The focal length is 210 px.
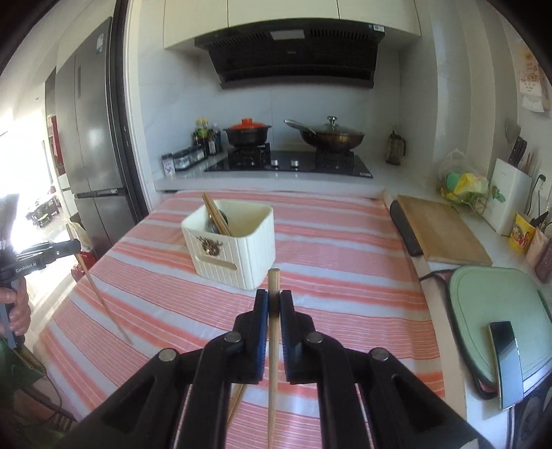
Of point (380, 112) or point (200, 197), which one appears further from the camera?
point (380, 112)

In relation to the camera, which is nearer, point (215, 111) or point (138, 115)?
point (138, 115)

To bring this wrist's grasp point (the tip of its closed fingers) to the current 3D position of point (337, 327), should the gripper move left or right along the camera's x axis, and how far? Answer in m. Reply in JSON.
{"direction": "right", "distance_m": 0.108}

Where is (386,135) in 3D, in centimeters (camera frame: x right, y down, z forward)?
(67.9, -61.5, 102.2)

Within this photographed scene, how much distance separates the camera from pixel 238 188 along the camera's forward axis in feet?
2.69

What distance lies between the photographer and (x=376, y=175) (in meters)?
0.80

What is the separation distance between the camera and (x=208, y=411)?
43 millimetres

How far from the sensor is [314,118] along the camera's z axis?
1.09 m

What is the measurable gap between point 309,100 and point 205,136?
2.172 ft

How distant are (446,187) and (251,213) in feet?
2.42

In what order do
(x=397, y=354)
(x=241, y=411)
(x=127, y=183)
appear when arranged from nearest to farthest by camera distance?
(x=241, y=411) < (x=397, y=354) < (x=127, y=183)

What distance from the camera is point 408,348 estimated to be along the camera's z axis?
0.862 feet

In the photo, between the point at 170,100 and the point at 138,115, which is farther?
the point at 170,100

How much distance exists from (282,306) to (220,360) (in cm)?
5.1

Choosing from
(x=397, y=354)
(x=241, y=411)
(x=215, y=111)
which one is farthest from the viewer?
(x=215, y=111)

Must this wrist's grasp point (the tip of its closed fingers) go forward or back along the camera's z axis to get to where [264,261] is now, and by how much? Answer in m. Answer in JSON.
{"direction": "forward", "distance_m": 0.283}

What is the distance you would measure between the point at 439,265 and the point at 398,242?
0.17m

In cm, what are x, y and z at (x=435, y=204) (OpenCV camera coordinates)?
(52.3, -10.9, 52.5)

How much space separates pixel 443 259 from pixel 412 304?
4.49 inches

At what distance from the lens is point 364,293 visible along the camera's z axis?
37.5cm

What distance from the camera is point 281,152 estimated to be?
1.14m

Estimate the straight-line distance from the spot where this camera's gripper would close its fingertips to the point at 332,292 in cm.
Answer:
28.9

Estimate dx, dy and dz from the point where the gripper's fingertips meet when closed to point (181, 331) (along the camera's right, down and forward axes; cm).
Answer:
(-16.2, 12.6, 19.5)

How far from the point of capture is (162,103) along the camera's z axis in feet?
2.67

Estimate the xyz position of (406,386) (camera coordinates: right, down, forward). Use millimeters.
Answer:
(46, 51, 48)

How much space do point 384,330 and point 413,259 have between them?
0.677 ft

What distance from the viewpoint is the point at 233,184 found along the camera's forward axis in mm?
815
